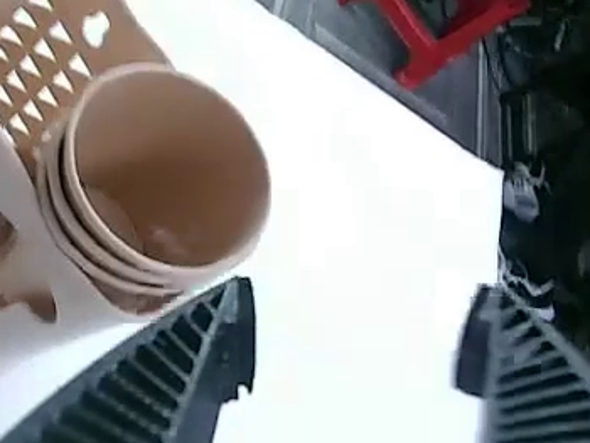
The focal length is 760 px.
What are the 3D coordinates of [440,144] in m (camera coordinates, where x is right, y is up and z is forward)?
(0.127, 0.067, 0.655)

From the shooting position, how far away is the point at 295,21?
1765 millimetres

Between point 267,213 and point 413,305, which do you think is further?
point 413,305

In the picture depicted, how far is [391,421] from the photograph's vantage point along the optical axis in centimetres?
51.7

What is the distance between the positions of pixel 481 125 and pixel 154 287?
201.8 cm

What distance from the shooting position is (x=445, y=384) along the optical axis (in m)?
0.563

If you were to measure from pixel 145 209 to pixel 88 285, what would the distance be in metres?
0.067

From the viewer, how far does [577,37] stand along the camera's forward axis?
7.665 feet

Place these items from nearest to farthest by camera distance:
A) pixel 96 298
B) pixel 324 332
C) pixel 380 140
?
1. pixel 96 298
2. pixel 324 332
3. pixel 380 140

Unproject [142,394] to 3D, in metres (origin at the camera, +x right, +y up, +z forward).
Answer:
(-0.020, -0.023, 0.100)

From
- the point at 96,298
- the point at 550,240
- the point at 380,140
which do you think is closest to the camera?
the point at 96,298

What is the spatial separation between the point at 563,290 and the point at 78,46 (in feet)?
6.056

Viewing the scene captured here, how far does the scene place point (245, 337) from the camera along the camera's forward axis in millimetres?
126

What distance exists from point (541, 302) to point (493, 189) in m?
1.261

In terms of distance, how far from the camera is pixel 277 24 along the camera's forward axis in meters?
0.567

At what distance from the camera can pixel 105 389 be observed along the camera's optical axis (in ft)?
0.331

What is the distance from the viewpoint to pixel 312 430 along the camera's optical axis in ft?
1.549

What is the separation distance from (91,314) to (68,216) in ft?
0.123

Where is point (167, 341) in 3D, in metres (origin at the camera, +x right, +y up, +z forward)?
(-0.018, -0.017, 0.111)

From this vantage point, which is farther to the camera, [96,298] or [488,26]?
[488,26]

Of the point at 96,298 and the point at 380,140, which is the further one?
the point at 380,140

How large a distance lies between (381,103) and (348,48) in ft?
4.226

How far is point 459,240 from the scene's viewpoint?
0.629 metres
